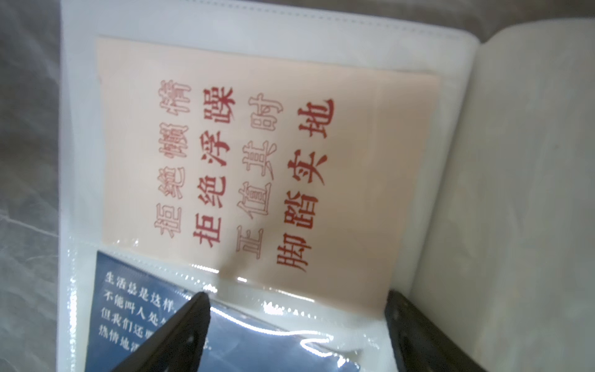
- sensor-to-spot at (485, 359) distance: 8 cm
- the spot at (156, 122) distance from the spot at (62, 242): 8 cm
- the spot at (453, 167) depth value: 8 cm
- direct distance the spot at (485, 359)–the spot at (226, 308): 11 cm
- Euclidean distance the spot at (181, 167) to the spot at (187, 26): 5 cm
